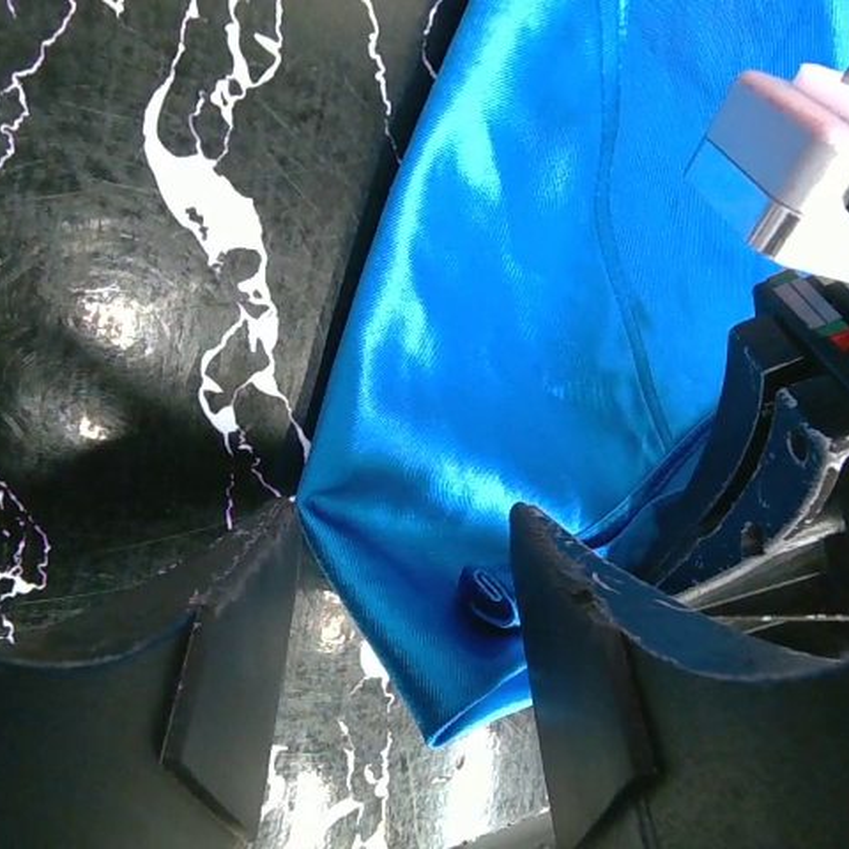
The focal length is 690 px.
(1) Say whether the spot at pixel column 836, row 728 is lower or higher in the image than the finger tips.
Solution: Lower.
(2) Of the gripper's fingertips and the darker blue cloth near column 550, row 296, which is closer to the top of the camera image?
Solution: The darker blue cloth near column 550, row 296.
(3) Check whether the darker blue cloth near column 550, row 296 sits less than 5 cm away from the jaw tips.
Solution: Nope.
